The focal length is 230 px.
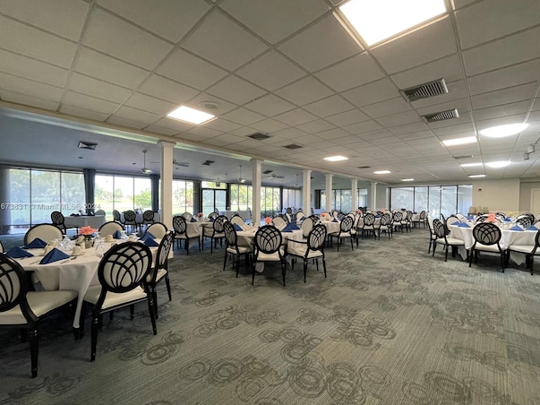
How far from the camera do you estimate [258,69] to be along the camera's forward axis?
267 cm

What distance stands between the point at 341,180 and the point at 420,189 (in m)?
5.45

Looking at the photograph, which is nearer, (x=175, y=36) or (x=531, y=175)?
(x=175, y=36)

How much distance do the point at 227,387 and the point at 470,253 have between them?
6.00 m

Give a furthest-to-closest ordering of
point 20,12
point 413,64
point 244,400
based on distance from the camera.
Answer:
point 413,64, point 20,12, point 244,400

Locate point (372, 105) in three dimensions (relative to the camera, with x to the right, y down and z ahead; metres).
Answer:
(1.57, -1.49, 3.57)

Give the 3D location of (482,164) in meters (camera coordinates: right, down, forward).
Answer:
(7.92, -1.41, 8.58)

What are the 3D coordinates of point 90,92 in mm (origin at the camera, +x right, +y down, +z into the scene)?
(-2491, -1524, 3285)

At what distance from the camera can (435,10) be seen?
1818mm

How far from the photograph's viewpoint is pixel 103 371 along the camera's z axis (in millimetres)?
1873

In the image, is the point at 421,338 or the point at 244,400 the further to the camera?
the point at 421,338

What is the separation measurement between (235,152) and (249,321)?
5254 millimetres

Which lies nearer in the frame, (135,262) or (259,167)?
(135,262)

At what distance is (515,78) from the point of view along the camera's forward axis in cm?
271

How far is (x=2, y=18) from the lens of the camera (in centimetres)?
195

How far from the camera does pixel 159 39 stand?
7.22 feet

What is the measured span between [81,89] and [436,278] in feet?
21.2

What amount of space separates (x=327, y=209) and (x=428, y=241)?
13.9ft

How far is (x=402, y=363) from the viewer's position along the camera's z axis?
1.95m

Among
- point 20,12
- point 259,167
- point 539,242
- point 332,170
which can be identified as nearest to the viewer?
point 20,12

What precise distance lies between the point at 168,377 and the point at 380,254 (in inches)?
227

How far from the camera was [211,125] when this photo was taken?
468 cm

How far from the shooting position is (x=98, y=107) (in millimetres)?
3778
